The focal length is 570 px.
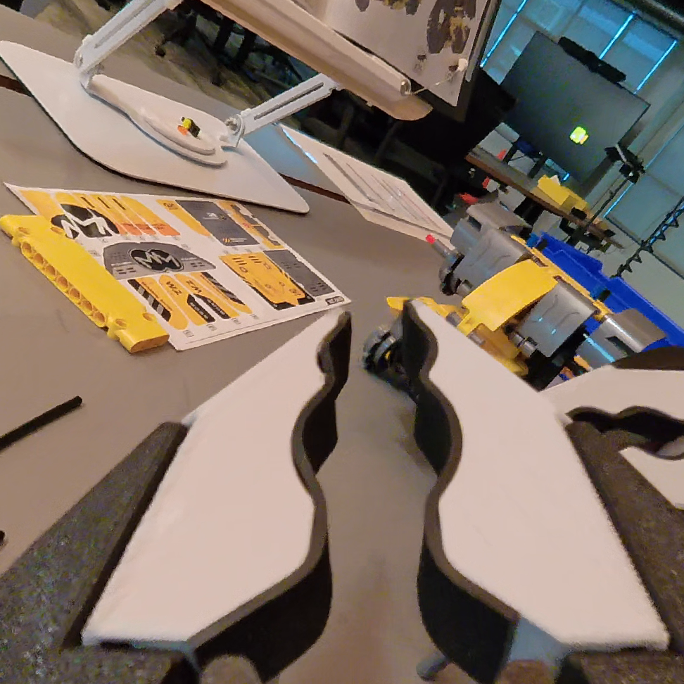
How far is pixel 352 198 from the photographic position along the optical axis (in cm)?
68.3

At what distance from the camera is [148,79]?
586 mm

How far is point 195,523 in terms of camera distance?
0.256 feet

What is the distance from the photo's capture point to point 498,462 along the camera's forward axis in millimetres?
85

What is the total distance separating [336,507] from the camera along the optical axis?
250mm

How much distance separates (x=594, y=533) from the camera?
2.83 inches

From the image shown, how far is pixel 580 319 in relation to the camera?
0.276 m

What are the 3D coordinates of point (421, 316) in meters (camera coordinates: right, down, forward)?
(0.019, -0.005, 0.126)

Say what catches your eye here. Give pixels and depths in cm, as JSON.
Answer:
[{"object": "white stand", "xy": [148, 127], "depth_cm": 46.6}, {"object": "yellow beam", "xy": [83, 281], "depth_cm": 26.8}, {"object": "printed sticker sheet", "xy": [178, 259], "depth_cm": 34.8}]

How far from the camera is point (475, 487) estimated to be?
0.081 meters
